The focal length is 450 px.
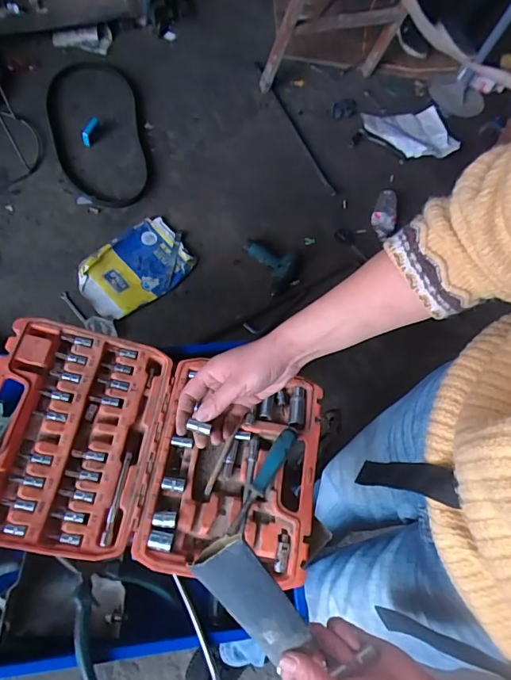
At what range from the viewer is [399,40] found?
1.870 metres

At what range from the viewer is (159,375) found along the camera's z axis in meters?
0.556

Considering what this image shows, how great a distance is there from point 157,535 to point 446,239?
408 mm

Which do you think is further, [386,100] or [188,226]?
[386,100]

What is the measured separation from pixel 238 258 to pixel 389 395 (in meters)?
0.619

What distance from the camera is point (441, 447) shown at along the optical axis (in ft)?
1.305

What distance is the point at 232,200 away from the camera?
1.503m

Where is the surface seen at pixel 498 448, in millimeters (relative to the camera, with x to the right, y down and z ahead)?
(140, 63, 258)

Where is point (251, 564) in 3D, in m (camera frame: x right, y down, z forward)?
(-0.003, 0.179, 0.358)

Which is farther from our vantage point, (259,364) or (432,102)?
(432,102)

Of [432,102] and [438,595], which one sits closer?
[438,595]

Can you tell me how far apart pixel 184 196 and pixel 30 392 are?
1.066 m

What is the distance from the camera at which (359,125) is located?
1695 millimetres

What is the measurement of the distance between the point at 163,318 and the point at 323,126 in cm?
95.2

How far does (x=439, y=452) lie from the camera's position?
397 millimetres

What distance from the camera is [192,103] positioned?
143.3 cm

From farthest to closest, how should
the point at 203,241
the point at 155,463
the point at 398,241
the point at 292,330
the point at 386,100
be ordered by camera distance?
the point at 386,100 > the point at 203,241 > the point at 155,463 > the point at 292,330 > the point at 398,241

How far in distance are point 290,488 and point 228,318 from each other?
53.5 centimetres

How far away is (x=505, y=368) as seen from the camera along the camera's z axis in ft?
1.163

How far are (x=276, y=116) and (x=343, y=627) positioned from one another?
1.600m

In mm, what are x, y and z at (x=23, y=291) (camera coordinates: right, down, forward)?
(-676, -142, 1306)

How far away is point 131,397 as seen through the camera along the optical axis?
0.534 metres

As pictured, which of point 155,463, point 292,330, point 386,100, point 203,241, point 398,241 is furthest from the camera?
point 386,100
